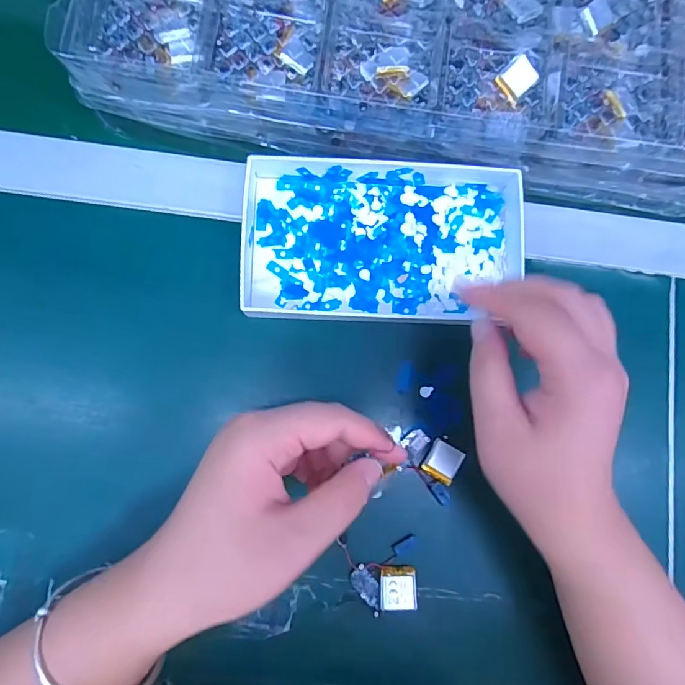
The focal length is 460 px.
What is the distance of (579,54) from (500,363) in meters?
0.22

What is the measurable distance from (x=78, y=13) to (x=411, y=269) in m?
0.25

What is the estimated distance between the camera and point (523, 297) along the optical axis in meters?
0.21

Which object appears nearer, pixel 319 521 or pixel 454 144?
pixel 319 521

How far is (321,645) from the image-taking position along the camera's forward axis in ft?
0.91

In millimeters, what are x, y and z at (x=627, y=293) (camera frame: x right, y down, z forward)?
(200, -35, 319)

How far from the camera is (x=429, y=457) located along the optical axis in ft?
0.95

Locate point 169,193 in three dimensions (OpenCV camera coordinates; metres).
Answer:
(-0.207, -0.178, 0.544)

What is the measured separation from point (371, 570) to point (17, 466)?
0.738 feet

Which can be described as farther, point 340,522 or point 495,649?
point 495,649

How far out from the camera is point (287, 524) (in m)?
0.18

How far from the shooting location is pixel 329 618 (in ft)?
0.91

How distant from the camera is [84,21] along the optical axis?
10.38 inches

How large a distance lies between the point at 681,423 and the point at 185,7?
0.41 metres

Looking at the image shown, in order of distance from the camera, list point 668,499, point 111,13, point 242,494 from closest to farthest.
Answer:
point 242,494 → point 111,13 → point 668,499

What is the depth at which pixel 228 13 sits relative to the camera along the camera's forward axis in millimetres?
274

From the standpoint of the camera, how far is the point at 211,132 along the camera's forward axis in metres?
0.31

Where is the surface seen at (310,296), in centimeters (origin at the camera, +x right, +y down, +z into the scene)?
(-2.1, -3.0, 29.9)

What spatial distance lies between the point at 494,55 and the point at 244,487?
28.8cm

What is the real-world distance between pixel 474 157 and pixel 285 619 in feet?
1.04

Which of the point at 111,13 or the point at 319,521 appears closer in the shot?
the point at 319,521

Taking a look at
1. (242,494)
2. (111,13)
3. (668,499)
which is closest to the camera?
(242,494)

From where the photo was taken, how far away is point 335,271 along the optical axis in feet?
0.99
